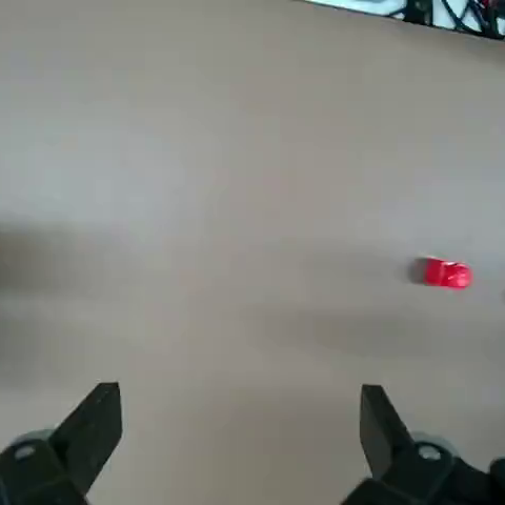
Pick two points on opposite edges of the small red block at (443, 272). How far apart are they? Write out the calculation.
Physical size: about 5.5 cm
Edge pixels: (425, 270), (471, 277)
Apparent size = sqrt((471 - 425)^2 + (277 - 270)^2) = 47 px
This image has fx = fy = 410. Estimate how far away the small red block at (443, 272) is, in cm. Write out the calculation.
Depth = focal length * physical size / apparent size = 410 * 5.5 / 47 = 48.0 cm
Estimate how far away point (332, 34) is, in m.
0.488
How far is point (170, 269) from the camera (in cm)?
50.0
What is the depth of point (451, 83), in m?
0.501
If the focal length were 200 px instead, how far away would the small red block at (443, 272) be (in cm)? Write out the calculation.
Depth = focal length * physical size / apparent size = 200 * 5.5 / 47 = 23.4 cm
